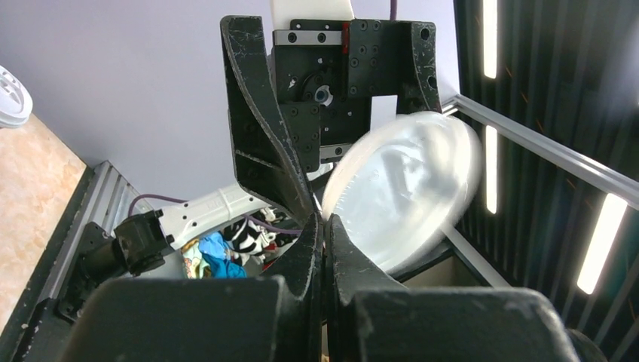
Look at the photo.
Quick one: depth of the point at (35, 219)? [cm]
49.4 cm

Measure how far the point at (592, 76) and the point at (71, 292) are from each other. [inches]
99.9 in

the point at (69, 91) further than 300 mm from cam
yes

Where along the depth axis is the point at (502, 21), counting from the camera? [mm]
2299 mm

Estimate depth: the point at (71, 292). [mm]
477 mm

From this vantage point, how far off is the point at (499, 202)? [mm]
3417 mm

